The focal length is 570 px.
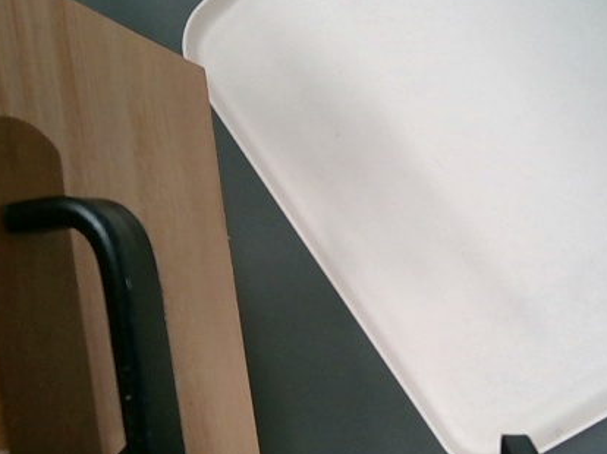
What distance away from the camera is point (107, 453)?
0.520 feet

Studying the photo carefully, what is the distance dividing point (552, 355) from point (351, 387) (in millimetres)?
139

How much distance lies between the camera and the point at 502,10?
35.0 cm

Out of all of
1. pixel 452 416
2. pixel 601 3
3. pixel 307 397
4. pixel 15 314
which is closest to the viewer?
pixel 15 314

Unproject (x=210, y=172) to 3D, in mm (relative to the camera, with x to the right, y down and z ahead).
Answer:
(-39, -23, 247)

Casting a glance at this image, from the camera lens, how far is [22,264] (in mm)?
147

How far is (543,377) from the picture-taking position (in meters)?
0.34

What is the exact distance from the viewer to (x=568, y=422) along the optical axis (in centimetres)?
33.6

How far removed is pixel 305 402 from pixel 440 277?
13.7 cm

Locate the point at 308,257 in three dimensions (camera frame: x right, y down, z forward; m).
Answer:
(0.004, 0.022, 0.405)

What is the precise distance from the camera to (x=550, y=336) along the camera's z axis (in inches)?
13.45

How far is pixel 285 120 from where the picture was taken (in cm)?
40.9

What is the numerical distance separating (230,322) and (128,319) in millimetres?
112

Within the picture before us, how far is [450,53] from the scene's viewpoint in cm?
36.3

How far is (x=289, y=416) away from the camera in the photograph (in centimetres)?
41.5

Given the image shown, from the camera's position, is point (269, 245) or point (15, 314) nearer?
point (15, 314)

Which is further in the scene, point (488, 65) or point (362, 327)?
point (362, 327)

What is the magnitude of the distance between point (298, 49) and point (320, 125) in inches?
2.21

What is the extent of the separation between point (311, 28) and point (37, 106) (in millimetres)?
265

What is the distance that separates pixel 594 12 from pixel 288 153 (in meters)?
0.22

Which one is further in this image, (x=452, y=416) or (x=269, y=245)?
(x=269, y=245)

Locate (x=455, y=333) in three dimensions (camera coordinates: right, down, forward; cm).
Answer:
(10.1, 7.1, 36.5)

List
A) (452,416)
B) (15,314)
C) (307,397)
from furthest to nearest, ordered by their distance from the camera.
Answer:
(307,397), (452,416), (15,314)
